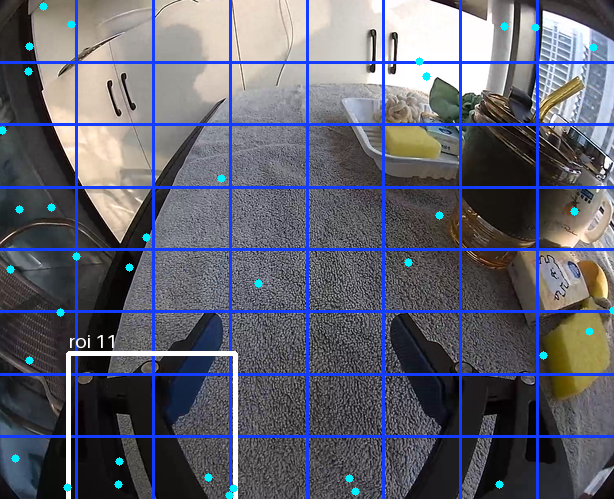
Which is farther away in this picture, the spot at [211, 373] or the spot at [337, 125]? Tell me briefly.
Looks like the spot at [337, 125].
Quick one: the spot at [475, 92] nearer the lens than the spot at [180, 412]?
no
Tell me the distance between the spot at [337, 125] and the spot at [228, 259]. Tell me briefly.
~250 millimetres
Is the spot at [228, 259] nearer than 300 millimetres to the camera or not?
yes
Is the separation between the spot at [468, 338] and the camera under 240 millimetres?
yes
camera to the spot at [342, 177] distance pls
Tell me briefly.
227 millimetres from the camera.
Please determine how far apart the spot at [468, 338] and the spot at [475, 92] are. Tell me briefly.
They're about 844 millimetres apart.
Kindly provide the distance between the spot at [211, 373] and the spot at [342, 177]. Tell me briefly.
Close to 193 millimetres.
